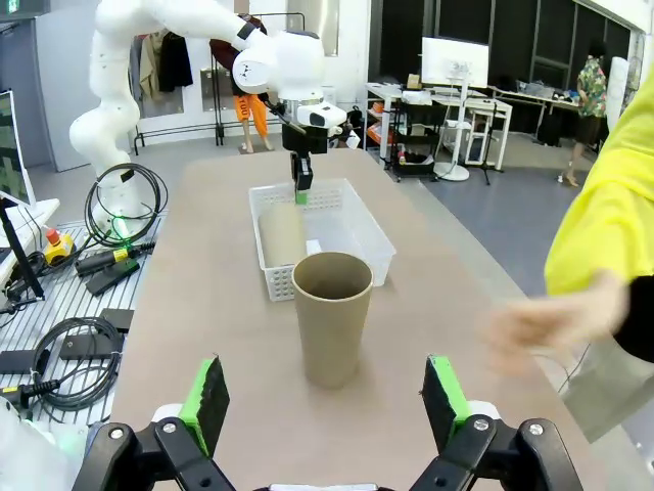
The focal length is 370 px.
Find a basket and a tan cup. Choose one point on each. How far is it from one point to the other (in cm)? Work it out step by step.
Basket: pixel (339, 224), depth ≈ 79.0 cm
Tan cup: pixel (332, 281), depth ≈ 43.3 cm
Difference in the image plane ≈ 10.3 cm
Depth difference = 79.0 - 43.3 = 35.7 cm
Total distance = √(difference in the image plane² + depth difference²) = √(10.3² + 35.7²) = 37.2 cm
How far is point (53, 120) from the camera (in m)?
3.293
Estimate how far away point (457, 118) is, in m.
3.179
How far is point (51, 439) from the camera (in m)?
0.452
